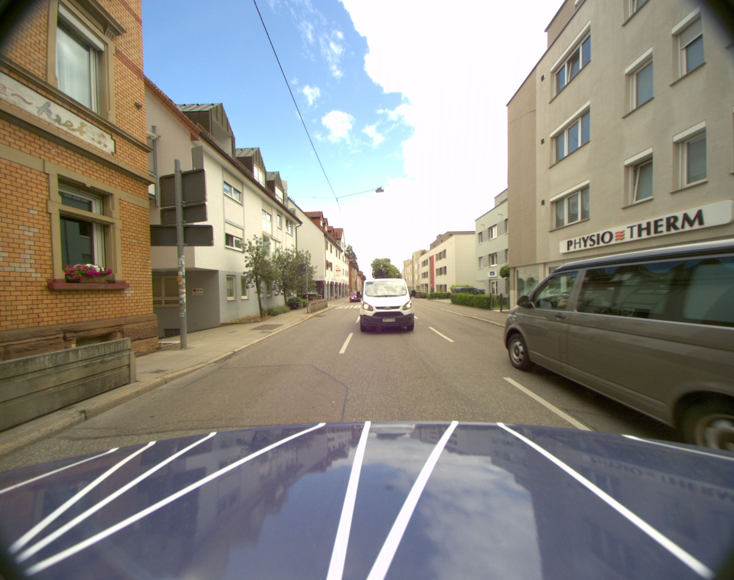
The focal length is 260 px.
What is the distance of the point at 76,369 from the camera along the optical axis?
359cm

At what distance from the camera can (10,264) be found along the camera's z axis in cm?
417

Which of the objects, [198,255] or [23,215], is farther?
[198,255]

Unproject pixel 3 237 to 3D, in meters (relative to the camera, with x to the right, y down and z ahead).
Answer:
(-5.82, -0.88, 4.11)

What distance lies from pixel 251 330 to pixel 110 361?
24.2 feet

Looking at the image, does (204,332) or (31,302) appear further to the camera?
(204,332)

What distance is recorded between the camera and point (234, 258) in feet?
47.7

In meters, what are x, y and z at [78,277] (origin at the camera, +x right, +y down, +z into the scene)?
(-5.64, -0.30, 5.01)

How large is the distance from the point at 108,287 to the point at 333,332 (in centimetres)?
661

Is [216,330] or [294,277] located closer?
[216,330]

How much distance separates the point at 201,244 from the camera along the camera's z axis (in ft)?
24.1

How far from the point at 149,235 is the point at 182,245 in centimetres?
91

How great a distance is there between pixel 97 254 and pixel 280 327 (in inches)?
284

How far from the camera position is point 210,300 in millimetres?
13095

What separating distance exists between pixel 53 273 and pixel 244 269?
11061 millimetres

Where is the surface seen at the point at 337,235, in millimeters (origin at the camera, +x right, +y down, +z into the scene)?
(-5896, -10843, 48844)

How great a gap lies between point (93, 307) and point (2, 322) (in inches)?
52.6

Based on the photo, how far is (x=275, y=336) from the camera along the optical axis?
32.6 feet

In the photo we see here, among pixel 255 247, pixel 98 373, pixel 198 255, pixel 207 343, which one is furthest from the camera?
pixel 255 247

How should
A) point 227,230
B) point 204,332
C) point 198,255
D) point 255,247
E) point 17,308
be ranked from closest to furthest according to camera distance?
point 17,308
point 198,255
point 204,332
point 227,230
point 255,247

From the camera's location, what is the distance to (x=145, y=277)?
663 centimetres

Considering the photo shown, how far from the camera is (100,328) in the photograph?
548cm

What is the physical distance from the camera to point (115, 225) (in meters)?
5.90
